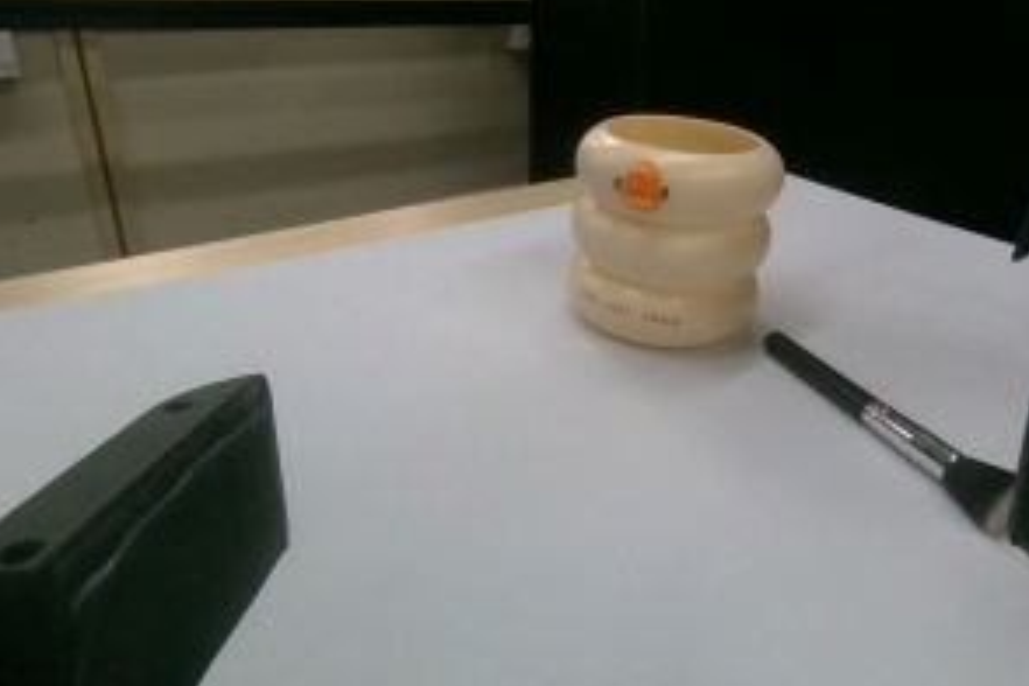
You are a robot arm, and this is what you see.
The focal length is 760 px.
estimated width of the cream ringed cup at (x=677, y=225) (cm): 9.6
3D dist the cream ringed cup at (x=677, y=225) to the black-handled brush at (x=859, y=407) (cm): 11.5
